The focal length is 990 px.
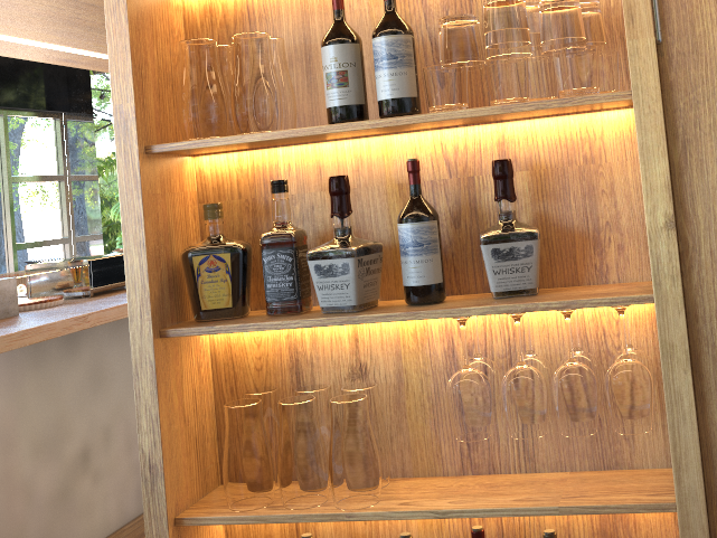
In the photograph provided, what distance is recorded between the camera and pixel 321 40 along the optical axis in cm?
203

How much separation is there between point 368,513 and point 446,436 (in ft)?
0.85

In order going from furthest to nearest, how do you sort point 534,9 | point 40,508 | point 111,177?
1. point 111,177
2. point 40,508
3. point 534,9

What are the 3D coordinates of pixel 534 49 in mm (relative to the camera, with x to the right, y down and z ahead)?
(347, -433, 1920)

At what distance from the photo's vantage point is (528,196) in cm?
208

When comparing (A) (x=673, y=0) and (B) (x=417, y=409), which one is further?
(B) (x=417, y=409)

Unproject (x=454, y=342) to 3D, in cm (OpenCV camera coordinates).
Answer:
(21, 16, 216)

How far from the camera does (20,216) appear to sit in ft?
35.6

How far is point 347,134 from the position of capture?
208 cm

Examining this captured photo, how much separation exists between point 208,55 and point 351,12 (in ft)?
1.09

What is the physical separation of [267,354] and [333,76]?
66 centimetres

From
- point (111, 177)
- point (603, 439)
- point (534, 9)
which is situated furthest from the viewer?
point (111, 177)

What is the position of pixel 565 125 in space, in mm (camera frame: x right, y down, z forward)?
(433, -297, 2040)

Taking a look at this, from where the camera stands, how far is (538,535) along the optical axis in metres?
2.15

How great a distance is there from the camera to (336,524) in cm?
229

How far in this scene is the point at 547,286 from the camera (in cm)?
209

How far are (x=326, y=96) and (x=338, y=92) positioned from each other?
38 millimetres

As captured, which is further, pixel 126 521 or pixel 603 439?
pixel 126 521

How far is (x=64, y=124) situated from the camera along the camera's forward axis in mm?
11513

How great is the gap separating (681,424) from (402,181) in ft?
2.52

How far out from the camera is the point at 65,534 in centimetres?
444

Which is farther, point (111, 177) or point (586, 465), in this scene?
point (111, 177)

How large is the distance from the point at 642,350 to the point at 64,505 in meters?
3.09
